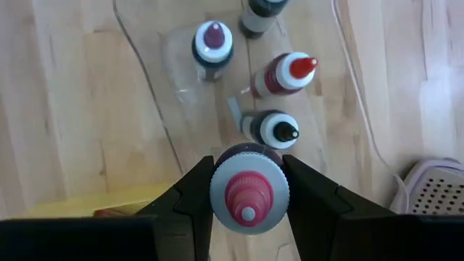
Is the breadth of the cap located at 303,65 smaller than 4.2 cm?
yes
